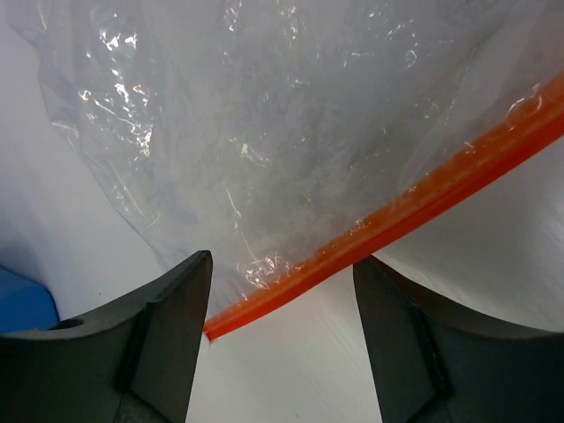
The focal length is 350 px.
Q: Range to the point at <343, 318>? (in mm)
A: around 177 millimetres
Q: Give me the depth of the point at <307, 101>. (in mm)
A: around 159 millimetres
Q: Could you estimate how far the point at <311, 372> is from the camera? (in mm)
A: around 198 millimetres
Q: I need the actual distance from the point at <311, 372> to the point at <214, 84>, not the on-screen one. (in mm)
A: around 170 millimetres
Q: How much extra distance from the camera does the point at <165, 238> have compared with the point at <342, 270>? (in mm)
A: around 78 millimetres
